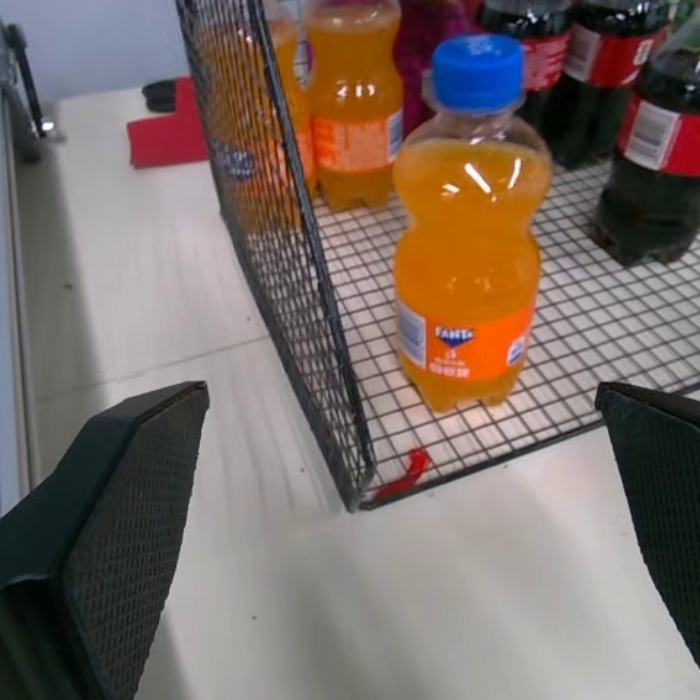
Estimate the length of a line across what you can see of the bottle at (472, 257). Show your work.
Real span ≈ 15.1 cm
Edges: (472, 37), (472, 398)
Span in the image = 398 - 37 = 361 px
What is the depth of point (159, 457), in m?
0.081
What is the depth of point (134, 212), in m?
0.421
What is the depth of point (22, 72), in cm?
48.5
